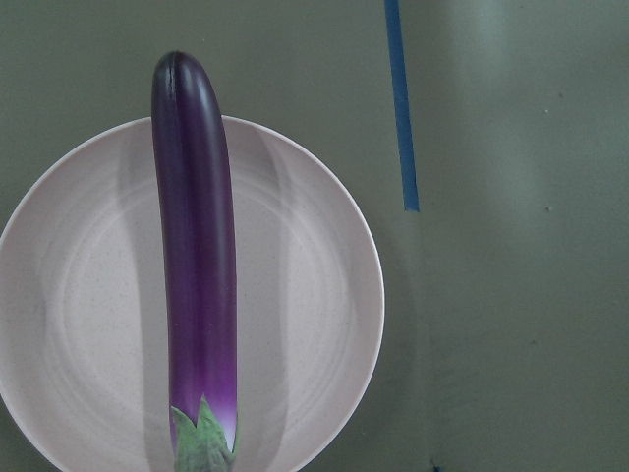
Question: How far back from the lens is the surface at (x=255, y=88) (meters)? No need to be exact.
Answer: approx. 0.32 m

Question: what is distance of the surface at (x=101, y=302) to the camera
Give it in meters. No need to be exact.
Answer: approx. 0.28 m

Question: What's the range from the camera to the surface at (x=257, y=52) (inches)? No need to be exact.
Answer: approx. 13 in

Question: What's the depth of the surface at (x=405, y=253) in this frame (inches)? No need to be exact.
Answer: approx. 12 in

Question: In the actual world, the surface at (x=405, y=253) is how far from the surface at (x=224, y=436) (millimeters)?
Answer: approx. 160 mm

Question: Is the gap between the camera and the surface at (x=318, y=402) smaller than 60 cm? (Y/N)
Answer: Y

